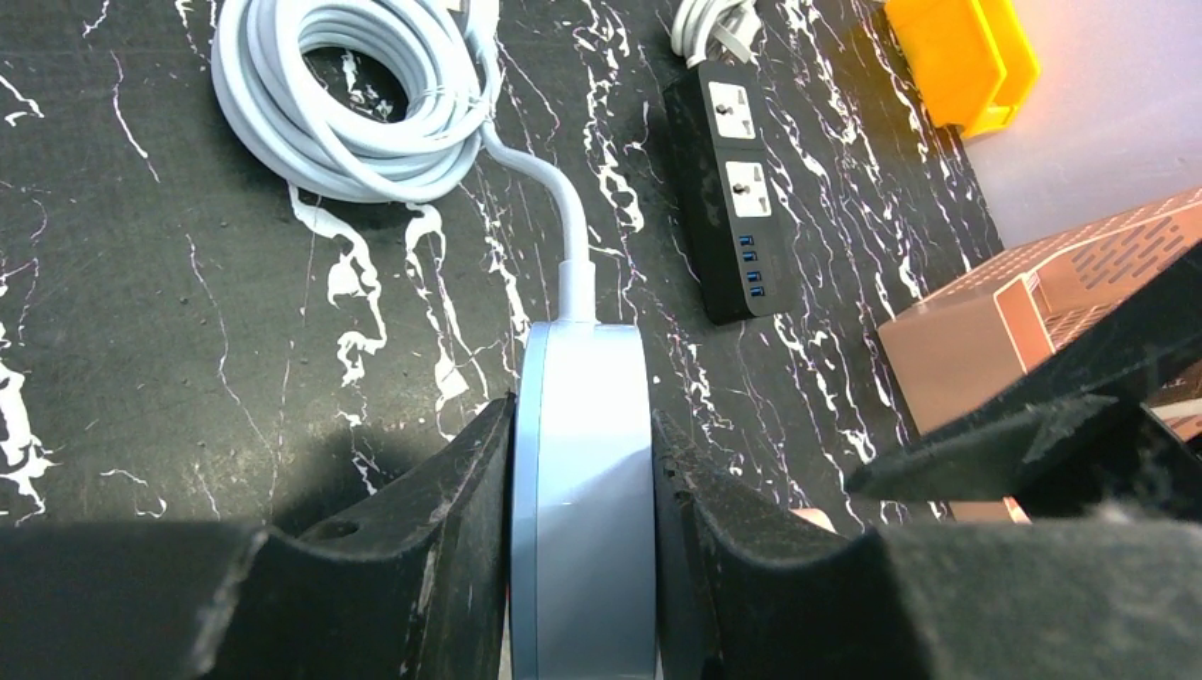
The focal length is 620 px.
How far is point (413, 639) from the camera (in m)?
0.061
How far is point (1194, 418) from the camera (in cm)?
44.0
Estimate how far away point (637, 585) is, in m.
0.114
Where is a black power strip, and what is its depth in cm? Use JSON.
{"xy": [715, 98], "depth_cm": 36.5}
